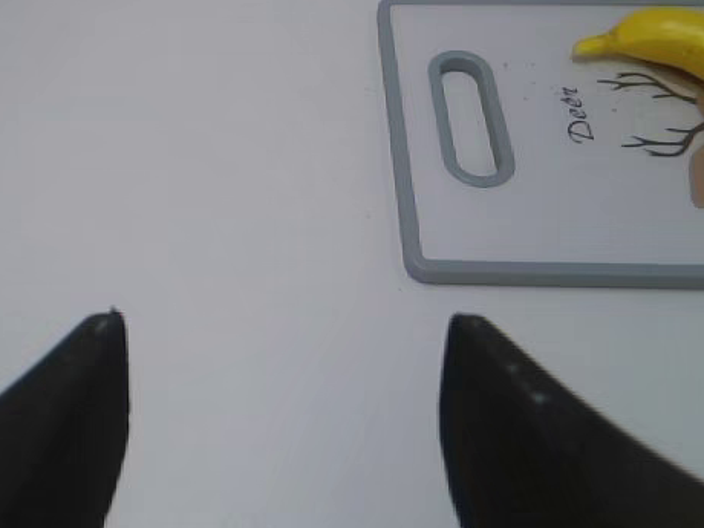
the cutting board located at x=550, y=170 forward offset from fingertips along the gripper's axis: 30cm.
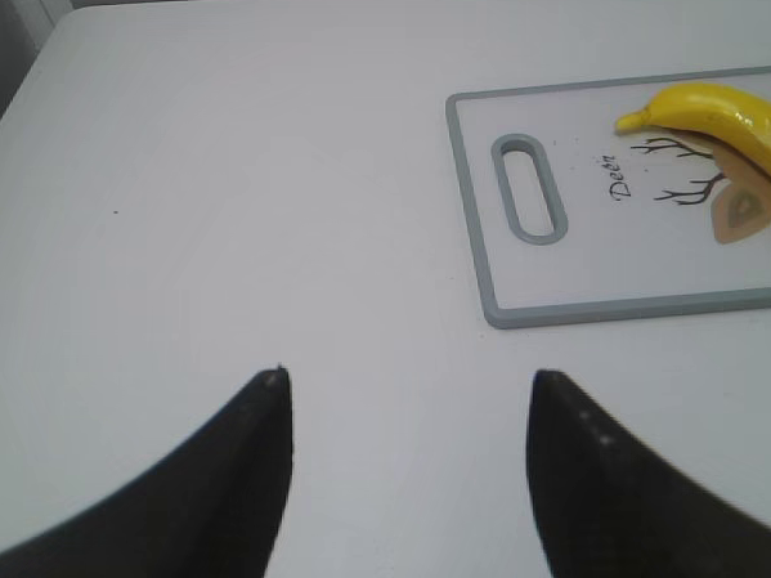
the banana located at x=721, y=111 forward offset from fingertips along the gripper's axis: 36cm.
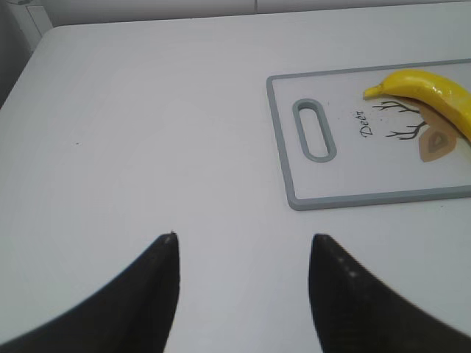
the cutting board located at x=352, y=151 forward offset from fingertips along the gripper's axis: 30cm.
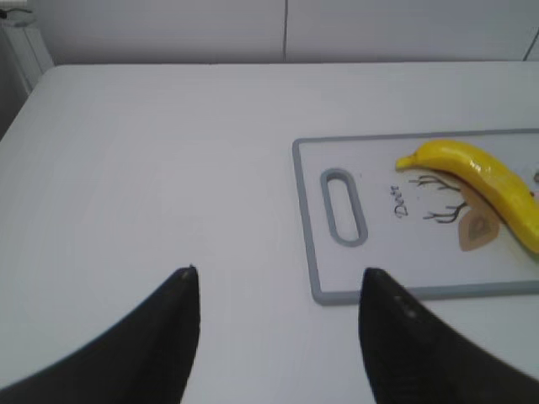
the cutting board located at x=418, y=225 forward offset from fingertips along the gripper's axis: 30cm.
